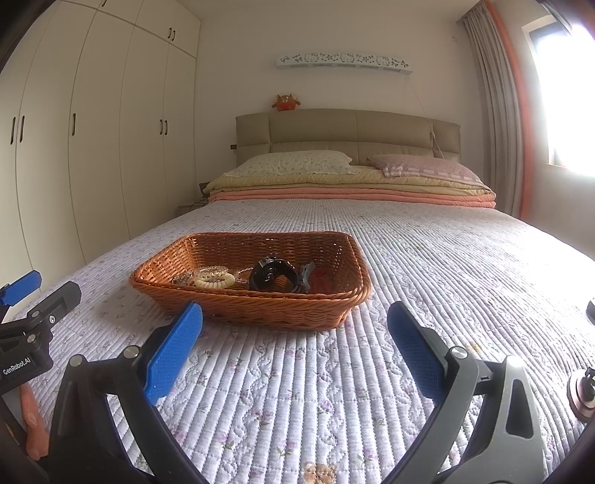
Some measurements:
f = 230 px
| Distance (the black wristwatch at (272,277), the woven wicker basket at (253,298)) | 0.09 m. |
| Distance (the small plush toy at (285,102), the padded headboard at (346,130)) | 0.55 m. |
| Distance (the surface at (260,75), the quilted floral bedspread at (428,268)) | 2.04 m. |
| Distance (the surface at (221,168), the surface at (472,124)) | 2.42 m. |
| Distance (the surface at (257,285), the surface at (292,349)) | 0.09 m. |
